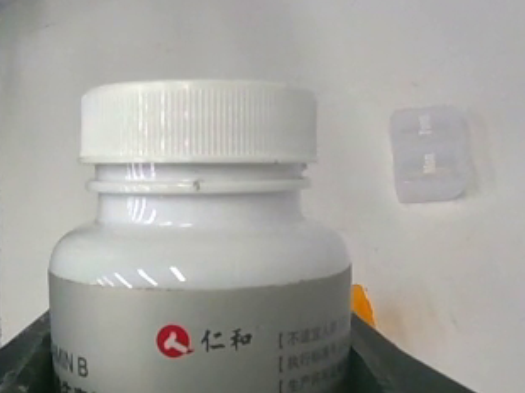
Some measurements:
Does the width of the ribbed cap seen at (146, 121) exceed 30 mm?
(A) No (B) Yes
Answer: (A) No
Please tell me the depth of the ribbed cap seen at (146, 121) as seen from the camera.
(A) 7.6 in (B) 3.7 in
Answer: (B) 3.7 in
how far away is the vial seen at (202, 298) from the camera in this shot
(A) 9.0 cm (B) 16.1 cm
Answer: (A) 9.0 cm
